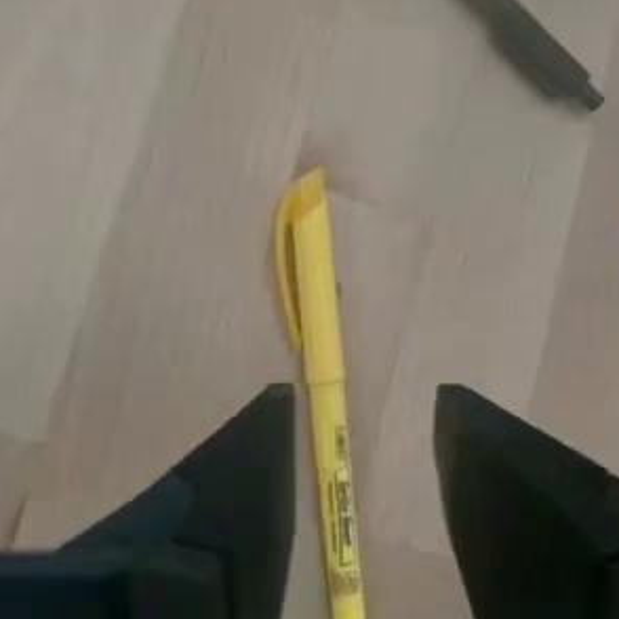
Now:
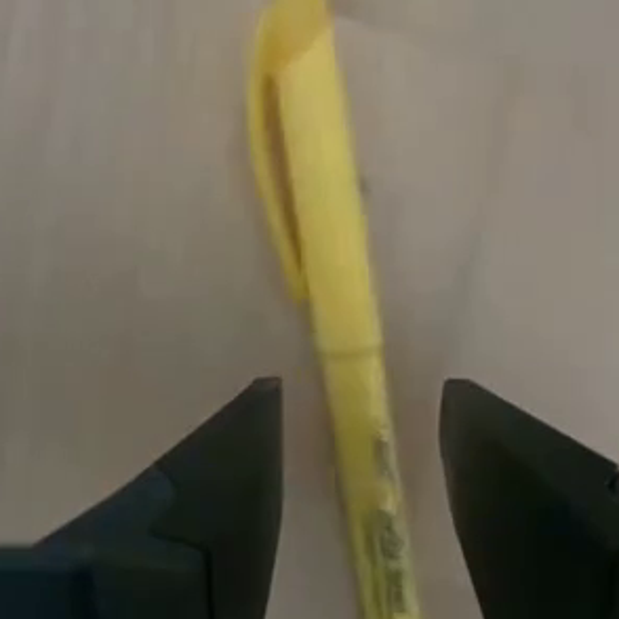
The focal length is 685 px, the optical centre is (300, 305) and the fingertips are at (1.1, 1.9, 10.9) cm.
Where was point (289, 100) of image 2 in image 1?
[300, 237]
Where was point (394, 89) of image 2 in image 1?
[360, 233]
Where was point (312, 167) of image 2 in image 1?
[310, 273]
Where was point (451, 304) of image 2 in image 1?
[387, 358]
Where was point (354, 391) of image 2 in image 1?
[325, 405]
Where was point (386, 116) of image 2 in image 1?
[354, 249]
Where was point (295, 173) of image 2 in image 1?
[300, 276]
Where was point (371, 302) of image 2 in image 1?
[339, 352]
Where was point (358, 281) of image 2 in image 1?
[332, 339]
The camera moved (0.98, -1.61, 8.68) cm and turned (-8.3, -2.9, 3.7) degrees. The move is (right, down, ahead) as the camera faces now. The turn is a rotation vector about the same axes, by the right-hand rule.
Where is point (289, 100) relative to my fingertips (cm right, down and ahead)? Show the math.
In image 1: (300, 237)
Lens distortion: small
Corrected for the turn = (300, 237) rotated by (8.3, 2.9, -3.7) degrees = (327, 134)
Parallax in x = 327 - 289 = 38 px
Pixels from centre = 327 - 300 = 27 px
Depth = (focal length * move right - pixels from centre * move ahead) / parallax = (685 * 0.98 - 27 * 8.68) / 38 = (671.3 - 234.36) / 38 = 436.94 / 38 = 11.5 cm
Right of the camera = (x - centre x) * depth / focal length = (289 - 300) * 11.5 / 685 = -0.2 cm
Down from the camera = (y - centre y) * depth / focal length = (100 - 305) * 11.5 / 685 = -3.4 cm
Offset = (right, down, depth) - fingertips = (-0.2, -3.4, 11.5) - (1.1, 1.9, 10.9) = (-1.3, -5.3, 0.6) cm
Would the fingertips close on that exact spot? no
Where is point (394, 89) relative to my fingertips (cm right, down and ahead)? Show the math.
In image 1: (360, 233)
Lens distortion: small
Corrected for the turn = (360, 233) rotated by (8.3, 2.9, -3.7) degrees = (389, 125)
Parallax in y = 125 - 89 = 36 px
Pixels from centre = 125 - 305 = -180 px
Depth = (focal length * move down - pixels from centre * move ahead) / parallax = (685 * (-1.61) - (-180) * 8.68) / 36 = (-1102.85 - (-1562.4)) / 36 = 459.55 / 36 = 12.8 cm
Right of the camera = (x - centre x) * depth / focal length = (394 - 300) * 12.8 / 685 = 1.8 cm
Down from the camera = (y - centre y) * depth / focal length = (89 - 305) * 12.8 / 685 = -4.0 cm
Offset = (right, down, depth) - fingertips = (1.8, -4.0, 12.8) - (1.1, 1.9, 10.9) = (0.7, -5.9, 1.9) cm
Would the fingertips close on that exact spot? no
